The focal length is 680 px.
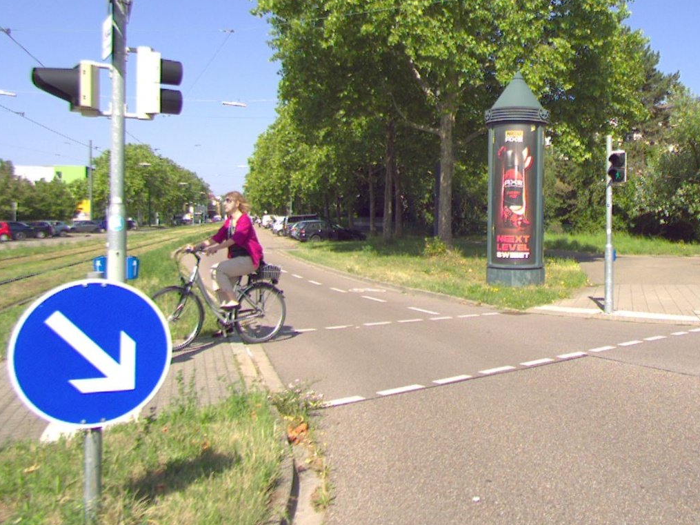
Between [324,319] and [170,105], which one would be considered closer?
[170,105]

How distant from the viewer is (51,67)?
20.6ft

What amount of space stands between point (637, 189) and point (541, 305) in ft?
105

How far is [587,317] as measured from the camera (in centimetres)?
1159

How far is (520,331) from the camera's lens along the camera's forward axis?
32.3ft

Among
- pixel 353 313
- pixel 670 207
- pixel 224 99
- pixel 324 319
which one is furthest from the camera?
pixel 224 99

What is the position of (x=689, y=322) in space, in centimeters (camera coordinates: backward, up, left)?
(-1068, -98, -560)

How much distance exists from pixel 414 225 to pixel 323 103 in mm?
36468

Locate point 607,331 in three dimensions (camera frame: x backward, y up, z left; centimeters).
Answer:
(-965, -99, -377)

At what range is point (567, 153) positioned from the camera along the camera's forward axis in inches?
890

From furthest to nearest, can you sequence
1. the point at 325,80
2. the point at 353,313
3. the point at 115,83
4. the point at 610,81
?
the point at 325,80 > the point at 610,81 > the point at 353,313 > the point at 115,83

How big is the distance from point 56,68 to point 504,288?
1089 centimetres

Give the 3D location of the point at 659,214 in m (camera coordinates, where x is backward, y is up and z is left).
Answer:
(-40.79, 2.88, -19.53)

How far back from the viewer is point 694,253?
30.7 metres

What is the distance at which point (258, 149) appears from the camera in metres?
69.3

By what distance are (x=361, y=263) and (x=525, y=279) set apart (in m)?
7.31

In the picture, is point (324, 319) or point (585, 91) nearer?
point (324, 319)

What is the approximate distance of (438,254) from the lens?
24009 mm

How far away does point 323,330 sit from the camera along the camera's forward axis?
9895 mm

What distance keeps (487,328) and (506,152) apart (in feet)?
25.3

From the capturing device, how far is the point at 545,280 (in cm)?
1699

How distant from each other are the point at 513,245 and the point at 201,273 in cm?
1024
